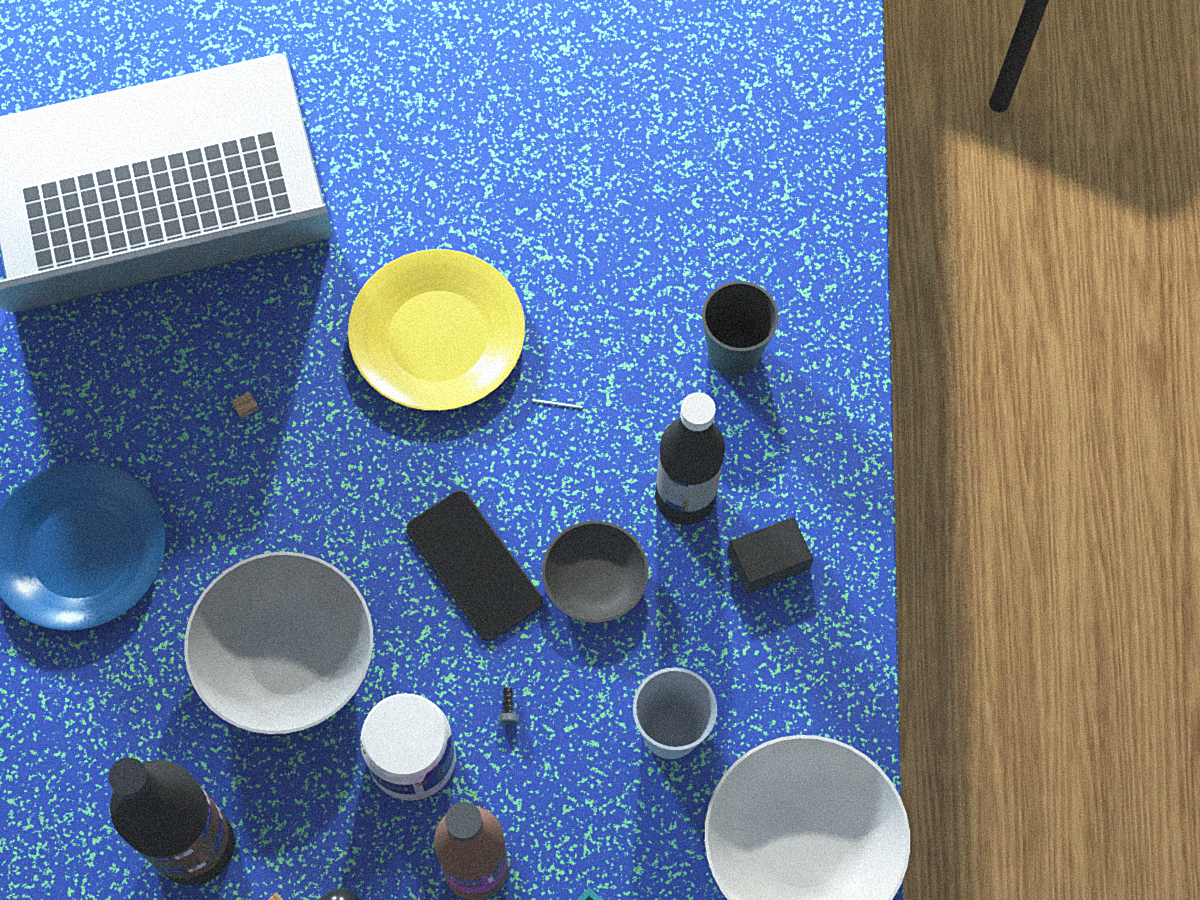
Prompt: Say how far the laptop at column 154, row 183 is from the bowl at column 595, row 571.
1: 1.07 metres
2: 0.36 metres
3: 0.62 metres
Response: 3

Prompt: Can you measure the block at column 770, row 555 to the plate at column 436, row 329?
1: 0.69 metres
2: 0.41 metres
Response: 2

Prompt: camera to the plate at column 436, row 329 distance pls
1: 1.24 metres
2: 2.10 metres
Response: 2

Prompt: distance from camera to the block at column 770, row 555?
1: 0.50 metres
2: 0.79 metres
3: 1.25 metres
4: 1.98 metres
Response: 4

Prompt: Give me the depth of the bowl at column 595, row 571.
1: 1.13 metres
2: 3.57 metres
3: 2.01 metres
Response: 3

Prompt: Depth to the spot at pixel column 272, row 166, please.
1: 0.99 metres
2: 2.15 metres
Response: 2

Prompt: Distance between the spot at pixel column 531, row 543 and the spot at pixel column 115, row 134 please
1: 0.63 metres
2: 0.35 metres
3: 1.11 metres
4: 1.95 metres
Response: 1

Prompt: How far from the camera would you say the spot at pixel column 531, row 543 is?
1: 2.02 metres
2: 1.16 metres
Response: 1

